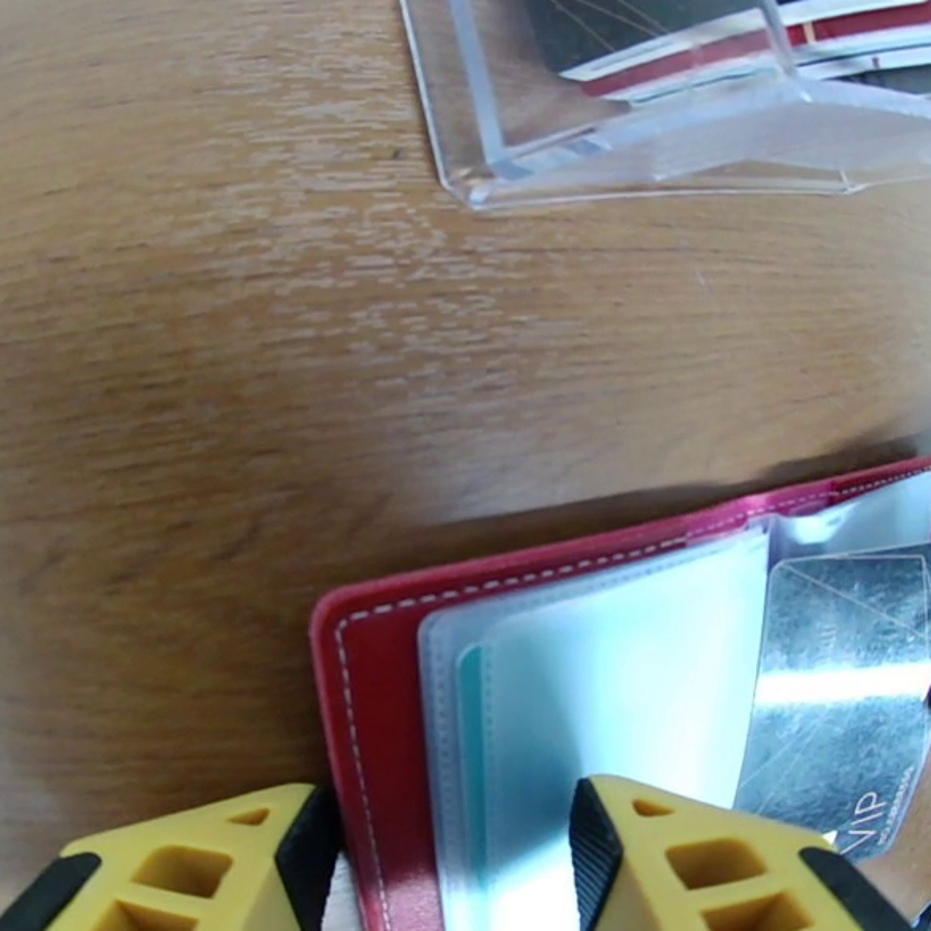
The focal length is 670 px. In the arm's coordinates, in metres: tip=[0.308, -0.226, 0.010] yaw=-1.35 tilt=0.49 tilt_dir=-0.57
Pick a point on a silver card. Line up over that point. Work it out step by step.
Silver card: pixel (852, 696)
Going straight down, the gripper lands at: (474, 793)
Gap right in the picture: about 0.076 m
Gap up in the picture: about 0.000 m
Picture right, in the arm's axes = (cos(yaw), sin(yaw)) = (cos(-1.35), sin(-1.35)) = (0.219, -0.976)
Picture up, in the arm's axes = (-sin(yaw), cos(yaw)) = (0.976, 0.219)
Move = gap right * picture right + gap up * picture up = 0.076 * (0.219, -0.976) + 0.000 * (0.976, 0.219) = (0.017, -0.074) m
Goal = tip + move = (0.308, -0.226) + (0.017, -0.074) = (0.325, -0.300) m
Length of the move = sqrt(0.017^2 + (-0.074)^2) = 0.076 m
Lined up before the move (within 0.02 m)? 0.076 >= 0.02, so no
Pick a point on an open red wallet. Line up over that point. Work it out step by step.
Open red wallet: pixel (375, 663)
Going straight down, the gripper lands at: (474, 793)
Gap right in the picture: about -0.013 m
Gap up in the picture: about 0.024 m
Picture right, in the arm's axes = (cos(yaw), sin(yaw)) = (cos(-1.35), sin(-1.35)) = (0.219, -0.976)
Picture up, in the arm's axes = (-sin(yaw), cos(yaw)) = (0.976, 0.219)
Move = gap right * picture right + gap up * picture up = -0.013 * (0.219, -0.976) + 0.024 * (0.976, 0.219) = (0.021, 0.018) m
Goal = tip + move = (0.308, -0.226) + (0.021, 0.018) = (0.329, -0.208) m
Length of the move = sqrt(0.021^2 + 0.018^2) = 0.028 m
Lined up before the move (within 0.02 m)? 0.028 >= 0.02, so no
